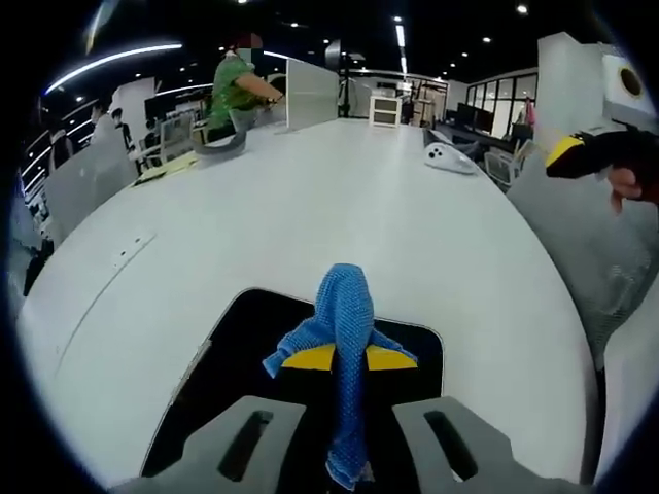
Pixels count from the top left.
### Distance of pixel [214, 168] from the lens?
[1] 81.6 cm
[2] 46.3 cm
[2] 46.3 cm

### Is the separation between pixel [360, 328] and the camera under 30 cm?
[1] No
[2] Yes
[2] Yes

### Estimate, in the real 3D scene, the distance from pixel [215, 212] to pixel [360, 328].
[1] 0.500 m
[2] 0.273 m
[2] 0.273 m

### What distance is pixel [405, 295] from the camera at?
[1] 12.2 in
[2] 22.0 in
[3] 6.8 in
[3] 6.8 in

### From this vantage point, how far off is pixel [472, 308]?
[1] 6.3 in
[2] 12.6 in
[1] 6.3 in

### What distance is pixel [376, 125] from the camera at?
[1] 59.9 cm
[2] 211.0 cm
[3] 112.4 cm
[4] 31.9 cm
[3] 112.4 cm

